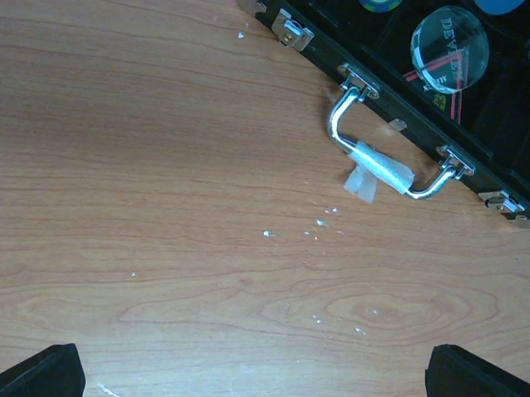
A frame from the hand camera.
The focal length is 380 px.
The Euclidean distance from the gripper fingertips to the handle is 24.8 cm.
